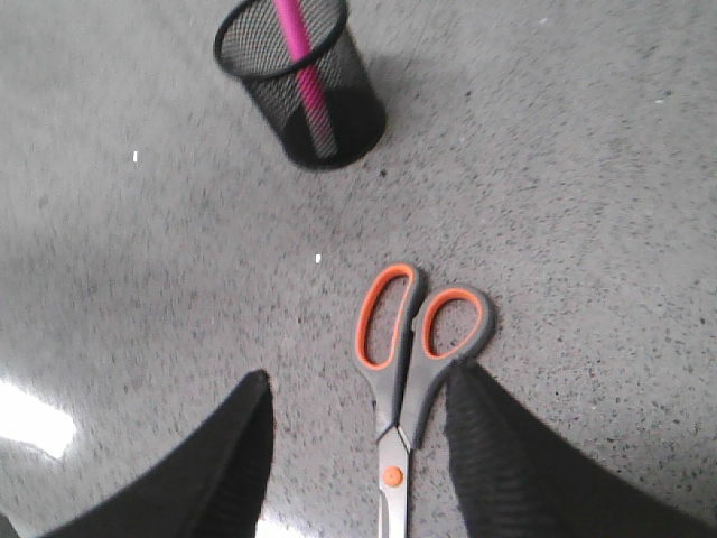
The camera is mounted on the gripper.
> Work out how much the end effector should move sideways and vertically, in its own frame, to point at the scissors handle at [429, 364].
right by 0.038 meters; down by 0.087 meters
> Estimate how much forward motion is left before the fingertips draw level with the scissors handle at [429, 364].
0.158 meters
